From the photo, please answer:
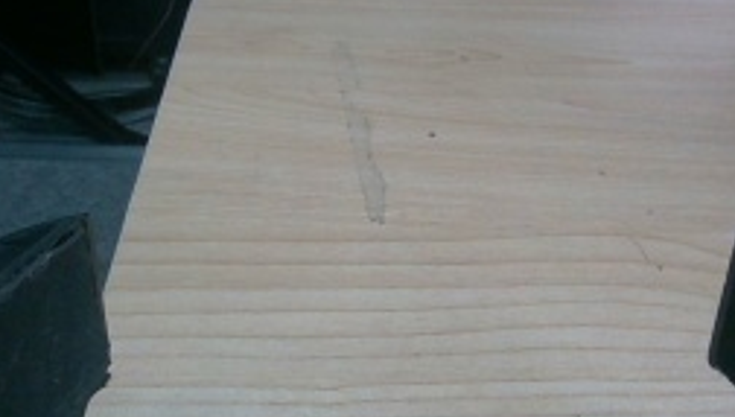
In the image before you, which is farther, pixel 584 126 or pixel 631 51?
pixel 631 51

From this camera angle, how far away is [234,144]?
0.243 m

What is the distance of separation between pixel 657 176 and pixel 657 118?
2.20 inches

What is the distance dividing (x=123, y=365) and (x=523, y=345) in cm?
10.7

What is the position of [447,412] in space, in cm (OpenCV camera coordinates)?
(2.0, 5.1, 15.7)

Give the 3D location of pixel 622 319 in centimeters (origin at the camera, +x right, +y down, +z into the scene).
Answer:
(7.5, 3.3, 18.9)

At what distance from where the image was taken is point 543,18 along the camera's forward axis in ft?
1.294

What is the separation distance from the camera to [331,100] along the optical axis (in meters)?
0.278

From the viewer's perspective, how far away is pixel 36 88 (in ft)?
3.890

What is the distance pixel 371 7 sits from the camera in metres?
0.380

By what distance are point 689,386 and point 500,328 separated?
52mm

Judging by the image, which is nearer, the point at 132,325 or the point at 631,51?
the point at 132,325

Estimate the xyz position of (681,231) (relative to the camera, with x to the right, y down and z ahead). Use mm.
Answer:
(111, 8, 226)

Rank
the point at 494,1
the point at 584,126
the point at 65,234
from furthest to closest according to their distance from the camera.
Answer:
the point at 494,1, the point at 584,126, the point at 65,234

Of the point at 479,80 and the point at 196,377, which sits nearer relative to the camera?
the point at 196,377

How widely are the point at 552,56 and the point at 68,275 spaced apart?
0.313 m

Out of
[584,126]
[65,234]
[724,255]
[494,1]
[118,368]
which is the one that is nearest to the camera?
[65,234]

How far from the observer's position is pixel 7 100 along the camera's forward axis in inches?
52.05

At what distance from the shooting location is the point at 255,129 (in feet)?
0.827

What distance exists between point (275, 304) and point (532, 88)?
189 mm

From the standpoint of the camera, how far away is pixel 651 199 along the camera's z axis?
241 mm

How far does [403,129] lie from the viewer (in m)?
0.265

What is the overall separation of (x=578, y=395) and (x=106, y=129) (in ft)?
4.134
